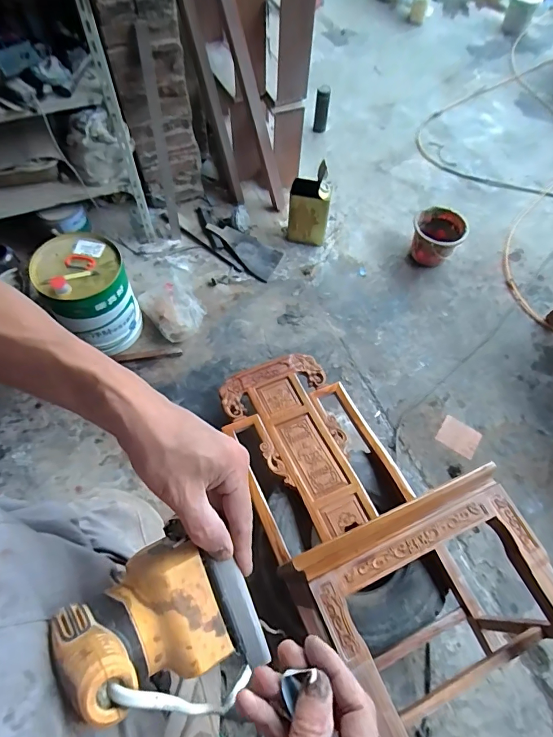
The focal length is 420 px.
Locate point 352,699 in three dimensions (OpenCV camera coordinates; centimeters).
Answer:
(4.8, 20.8, 26.5)

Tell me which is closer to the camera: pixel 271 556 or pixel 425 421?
pixel 271 556

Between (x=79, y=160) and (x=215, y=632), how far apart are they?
1605mm

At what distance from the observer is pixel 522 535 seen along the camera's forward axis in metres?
0.781

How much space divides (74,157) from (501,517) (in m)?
1.652

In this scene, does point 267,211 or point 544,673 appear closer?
point 544,673

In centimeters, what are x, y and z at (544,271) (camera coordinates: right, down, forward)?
(108.3, -39.1, 169.8)

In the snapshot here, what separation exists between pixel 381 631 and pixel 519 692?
1.412 feet

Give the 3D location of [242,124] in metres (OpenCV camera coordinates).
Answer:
(-0.136, -0.983, 1.698)

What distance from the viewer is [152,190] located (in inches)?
65.88

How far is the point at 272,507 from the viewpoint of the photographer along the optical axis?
3.853 feet

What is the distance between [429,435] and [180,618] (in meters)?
1.277

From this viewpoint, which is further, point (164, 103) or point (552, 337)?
point (552, 337)

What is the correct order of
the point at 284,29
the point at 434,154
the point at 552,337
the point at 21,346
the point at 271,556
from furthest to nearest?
the point at 434,154 → the point at 552,337 → the point at 284,29 → the point at 271,556 → the point at 21,346

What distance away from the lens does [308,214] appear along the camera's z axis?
164.0cm

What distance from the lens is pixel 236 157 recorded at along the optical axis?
1.804 metres

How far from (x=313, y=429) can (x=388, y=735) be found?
2.415 ft

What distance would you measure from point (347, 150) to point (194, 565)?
2077 millimetres

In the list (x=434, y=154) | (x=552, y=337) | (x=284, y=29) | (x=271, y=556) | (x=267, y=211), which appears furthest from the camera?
(x=434, y=154)

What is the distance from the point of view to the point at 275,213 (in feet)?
6.043

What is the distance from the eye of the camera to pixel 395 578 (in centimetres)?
111.6

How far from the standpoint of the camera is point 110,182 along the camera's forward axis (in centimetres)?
151.1

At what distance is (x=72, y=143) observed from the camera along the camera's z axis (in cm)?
142.8
